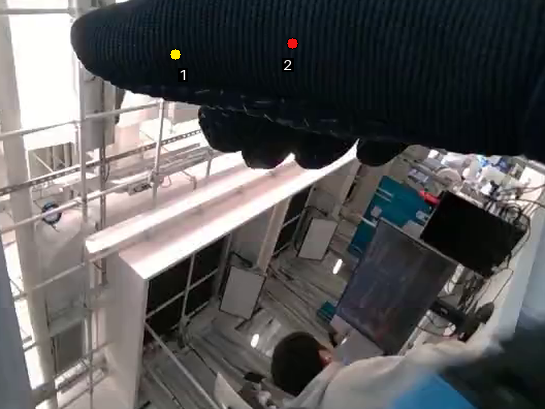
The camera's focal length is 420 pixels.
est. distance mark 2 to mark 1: 0.9 inches
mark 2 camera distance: 2.5 inches
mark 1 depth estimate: 2.9 inches
